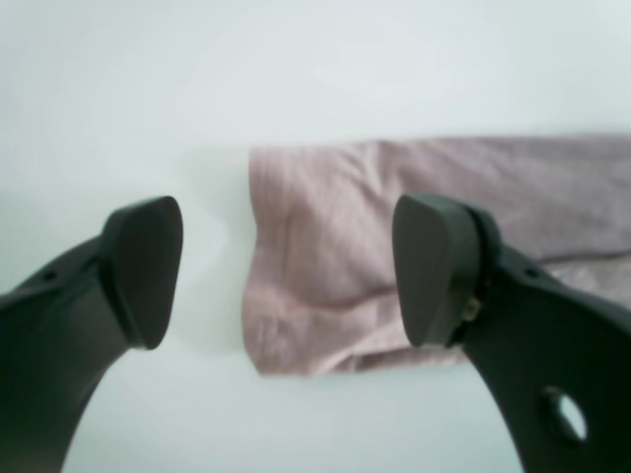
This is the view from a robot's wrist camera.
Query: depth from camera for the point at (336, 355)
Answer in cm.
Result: 20.2 cm
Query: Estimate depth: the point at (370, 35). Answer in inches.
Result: 7.8 in
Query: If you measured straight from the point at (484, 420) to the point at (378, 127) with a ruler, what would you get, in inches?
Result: 6.9 in
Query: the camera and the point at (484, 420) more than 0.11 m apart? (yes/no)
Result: Yes
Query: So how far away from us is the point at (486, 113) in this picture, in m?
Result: 0.198 m
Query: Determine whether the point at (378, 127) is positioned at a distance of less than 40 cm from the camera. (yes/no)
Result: Yes
